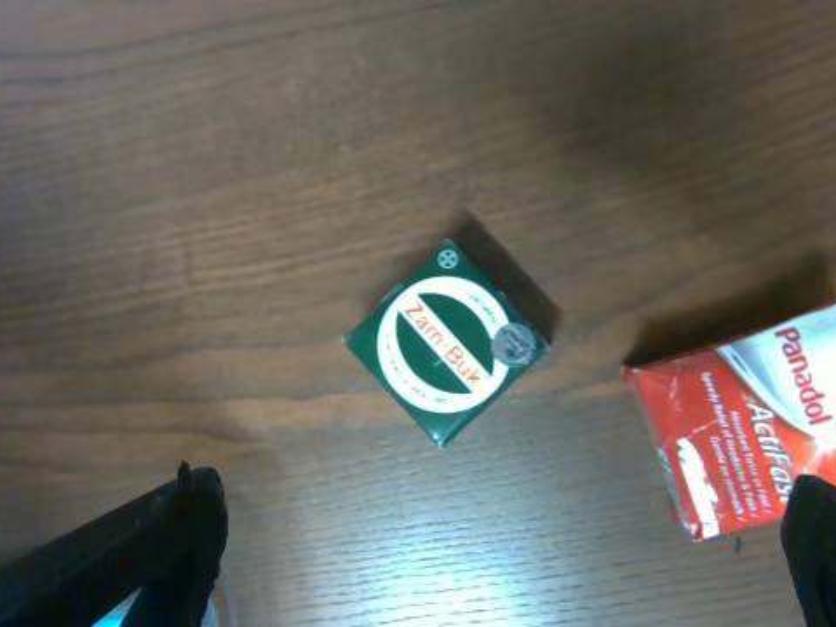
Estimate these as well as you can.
> distance left right from fingers to the red Panadol packet near x=761, y=403? Tell me briefly.
Maybe 96 mm right.
> How far left/right must the TCP travel to sit in line with the green Zam-Buk tin near x=444, y=342? Tell me briefly.
25 mm left or so.
> What distance along the pointing axis separates the jaws from the red Panadol packet near x=761, y=403? Tell me briefly.
I'd say 105 mm.
